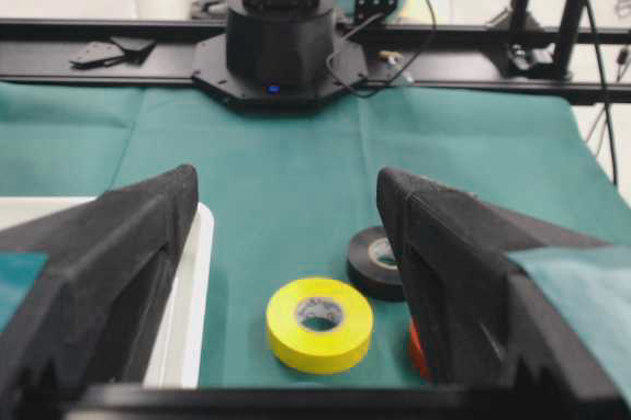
the yellow roll located at <331, 302> width across - 72 millimetres.
